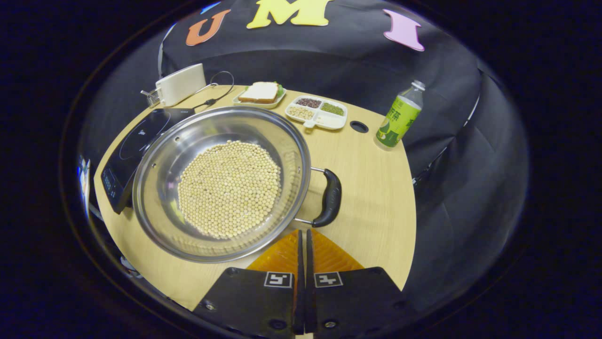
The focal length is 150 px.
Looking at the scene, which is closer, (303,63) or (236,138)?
(236,138)

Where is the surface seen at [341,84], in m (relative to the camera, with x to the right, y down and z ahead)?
(0.160, -0.415, 0.511)

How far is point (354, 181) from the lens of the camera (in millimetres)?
266

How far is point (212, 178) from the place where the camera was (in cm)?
20.8

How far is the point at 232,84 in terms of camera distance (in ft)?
1.725

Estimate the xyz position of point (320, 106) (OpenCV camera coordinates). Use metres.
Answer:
(0.054, -0.222, 0.402)

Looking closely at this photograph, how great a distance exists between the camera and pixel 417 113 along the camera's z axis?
0.228 meters

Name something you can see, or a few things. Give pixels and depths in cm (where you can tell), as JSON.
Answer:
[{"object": "steel pot", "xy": [160, 155]}, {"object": "white toaster", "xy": [181, 84]}, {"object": "black induction cooktop", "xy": [136, 141]}, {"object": "divided dish", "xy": [317, 113], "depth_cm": 37.8}, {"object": "sandwich plate", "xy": [260, 94], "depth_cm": 38.1}, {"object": "green bottle", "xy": [397, 117], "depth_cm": 25.7}]

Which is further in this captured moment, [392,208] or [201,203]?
[392,208]

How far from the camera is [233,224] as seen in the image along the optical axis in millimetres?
173

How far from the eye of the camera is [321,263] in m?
0.086

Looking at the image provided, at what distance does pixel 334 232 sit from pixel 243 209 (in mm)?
135

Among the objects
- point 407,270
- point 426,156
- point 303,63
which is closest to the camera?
point 407,270

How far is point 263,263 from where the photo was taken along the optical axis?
0.083 m

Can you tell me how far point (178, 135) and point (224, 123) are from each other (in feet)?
0.301

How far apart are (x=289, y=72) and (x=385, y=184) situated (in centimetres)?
60.8

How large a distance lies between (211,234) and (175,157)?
0.547 feet

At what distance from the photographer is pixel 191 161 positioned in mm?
213
